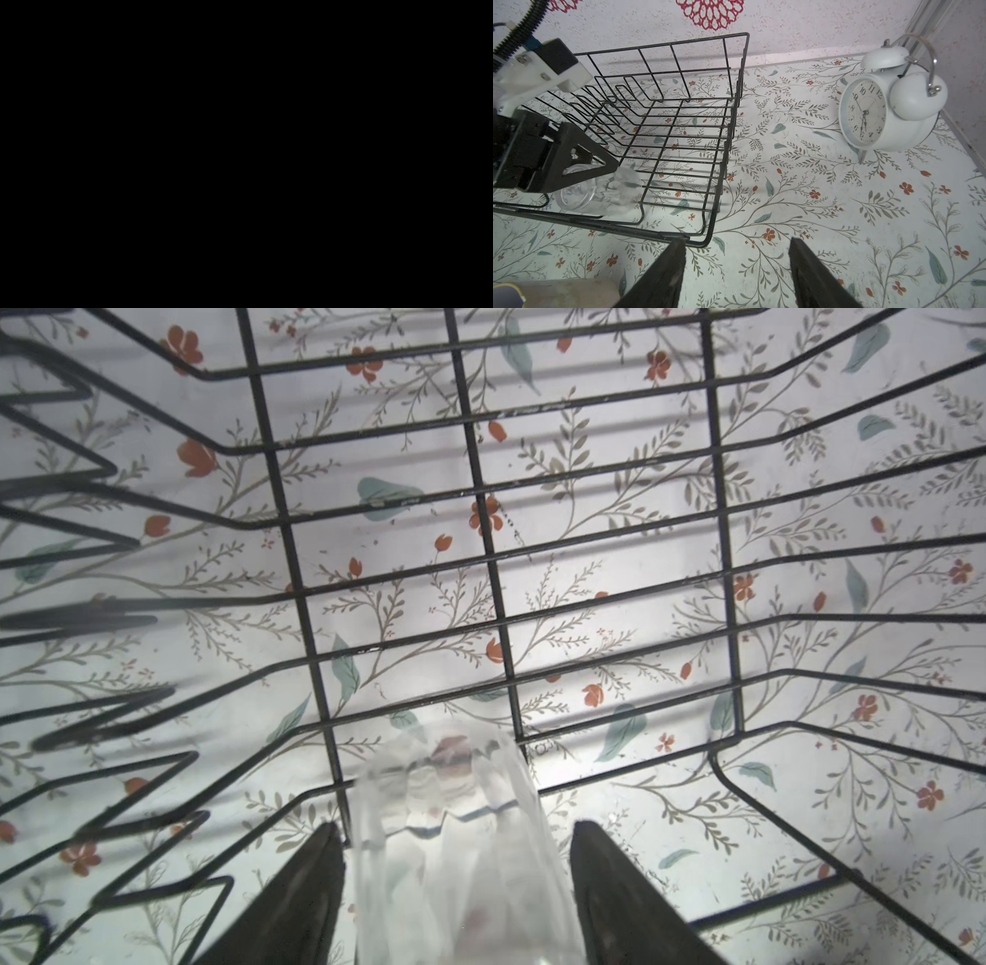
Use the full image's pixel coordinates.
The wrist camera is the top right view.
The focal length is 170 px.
1. how much distance between gripper fingers and the white alarm clock @ (887, 106)
(1) 2.9 centimeters
(2) 11.6 centimeters
(3) 23.3 centimeters
(4) 5.8 centimeters
3
